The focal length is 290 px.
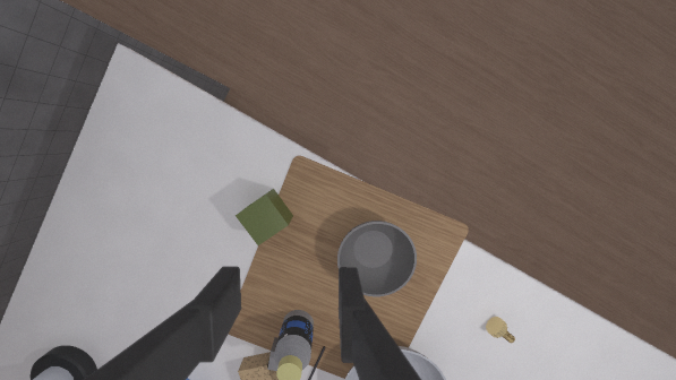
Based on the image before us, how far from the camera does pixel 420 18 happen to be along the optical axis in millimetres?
1022

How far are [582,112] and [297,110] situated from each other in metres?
1.037

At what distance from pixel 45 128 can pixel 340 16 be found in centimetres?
89.4

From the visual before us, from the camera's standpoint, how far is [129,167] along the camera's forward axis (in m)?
0.405

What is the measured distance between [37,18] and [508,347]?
32.18 inches

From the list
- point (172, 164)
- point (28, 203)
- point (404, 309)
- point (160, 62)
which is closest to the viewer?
point (172, 164)

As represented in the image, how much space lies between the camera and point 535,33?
103.9 centimetres

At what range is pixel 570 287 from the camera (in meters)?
1.203

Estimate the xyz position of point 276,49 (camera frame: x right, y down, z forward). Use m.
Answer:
(-0.220, -0.502, 1.028)

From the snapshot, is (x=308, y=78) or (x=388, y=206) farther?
(x=308, y=78)

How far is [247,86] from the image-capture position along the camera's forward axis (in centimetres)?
104.6

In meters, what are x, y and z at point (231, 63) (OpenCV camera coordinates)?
(-0.385, -0.454, 1.032)

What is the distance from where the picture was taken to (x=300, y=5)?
3.299 ft

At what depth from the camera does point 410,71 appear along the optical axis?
1051 mm

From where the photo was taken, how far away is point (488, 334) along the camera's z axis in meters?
0.459

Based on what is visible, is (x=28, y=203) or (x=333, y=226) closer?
(x=333, y=226)

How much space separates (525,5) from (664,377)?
108.8 centimetres
